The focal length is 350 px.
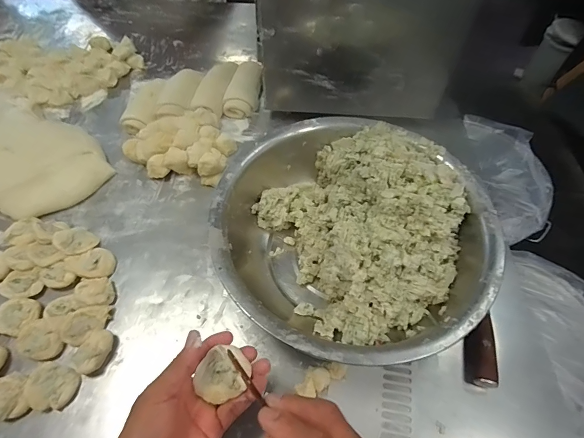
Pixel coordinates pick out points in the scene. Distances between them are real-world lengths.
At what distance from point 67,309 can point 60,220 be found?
0.181 m

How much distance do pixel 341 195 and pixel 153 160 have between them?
35.8cm

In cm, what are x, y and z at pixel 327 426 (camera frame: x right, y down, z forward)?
(2.7, 15.9, 26.5)

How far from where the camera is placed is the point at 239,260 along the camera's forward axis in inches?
21.72

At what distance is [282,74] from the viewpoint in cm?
66.8

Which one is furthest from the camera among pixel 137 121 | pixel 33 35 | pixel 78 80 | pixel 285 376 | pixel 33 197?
pixel 33 35

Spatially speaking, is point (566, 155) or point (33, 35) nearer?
point (33, 35)

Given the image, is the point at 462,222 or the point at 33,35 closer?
the point at 462,222

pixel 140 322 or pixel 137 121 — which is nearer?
pixel 140 322

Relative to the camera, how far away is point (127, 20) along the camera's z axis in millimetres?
1012

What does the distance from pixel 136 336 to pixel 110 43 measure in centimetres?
76.9

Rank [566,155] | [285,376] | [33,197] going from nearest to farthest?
[285,376]
[33,197]
[566,155]

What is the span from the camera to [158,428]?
0.302 m

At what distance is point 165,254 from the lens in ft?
1.881

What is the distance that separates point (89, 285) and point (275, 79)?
0.488 meters

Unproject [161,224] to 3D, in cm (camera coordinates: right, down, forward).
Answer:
(-22.9, 0.9, 60.9)

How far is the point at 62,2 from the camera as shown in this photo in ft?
3.491

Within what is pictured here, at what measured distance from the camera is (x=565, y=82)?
6.570 ft

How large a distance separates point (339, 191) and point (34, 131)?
0.576 meters

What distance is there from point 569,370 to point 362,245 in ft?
2.486

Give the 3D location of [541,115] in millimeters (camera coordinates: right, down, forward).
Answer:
(1559, -647, 2169)

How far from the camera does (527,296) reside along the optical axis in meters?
0.929

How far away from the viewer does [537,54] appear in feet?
7.225
